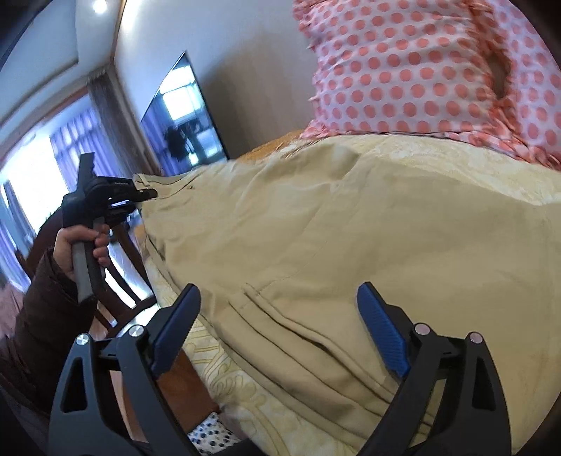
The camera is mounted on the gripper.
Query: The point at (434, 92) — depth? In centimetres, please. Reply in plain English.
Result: The estimated depth of the point at (434, 92) from the camera is 24.5 cm.
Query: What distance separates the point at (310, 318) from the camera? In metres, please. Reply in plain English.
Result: The z-distance from the camera to the point at (310, 318) is 0.115 m.
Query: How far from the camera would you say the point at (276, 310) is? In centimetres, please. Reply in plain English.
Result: Along the camera's viewing axis, the point at (276, 310) is 12.5 cm out.
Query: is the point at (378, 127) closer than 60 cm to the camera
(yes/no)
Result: yes
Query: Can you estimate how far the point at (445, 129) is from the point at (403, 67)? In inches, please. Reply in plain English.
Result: A straight line from the point at (403, 67) to the point at (445, 129) would be 5.5 in long.
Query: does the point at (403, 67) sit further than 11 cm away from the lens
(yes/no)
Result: yes
